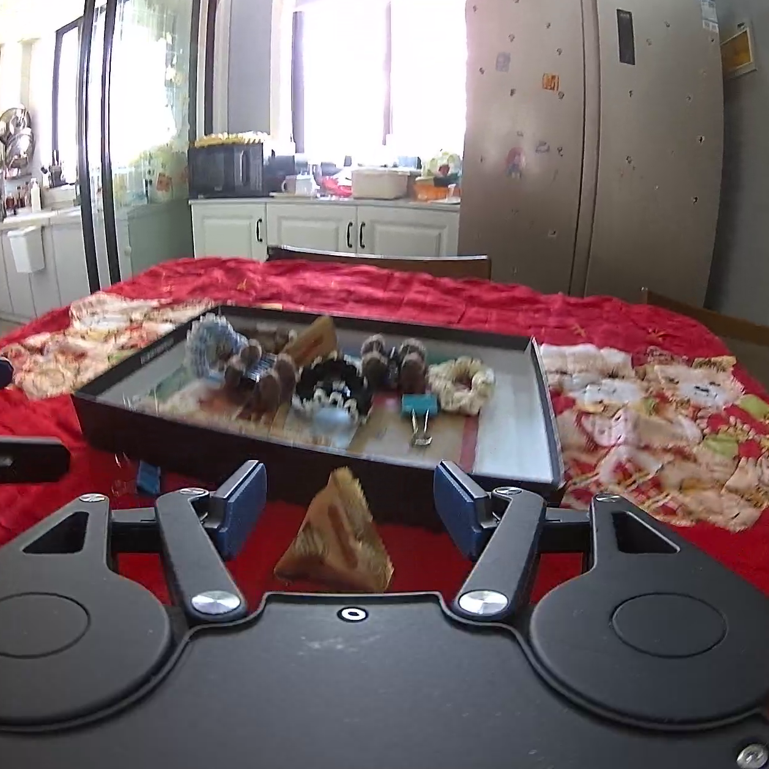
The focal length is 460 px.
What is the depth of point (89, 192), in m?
1.663
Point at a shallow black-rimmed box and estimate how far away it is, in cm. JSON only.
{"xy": [515, 449], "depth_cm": 29.1}
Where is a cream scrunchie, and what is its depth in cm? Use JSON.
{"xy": [447, 378], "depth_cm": 35.8}
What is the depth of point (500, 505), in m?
0.092
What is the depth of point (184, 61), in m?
2.011
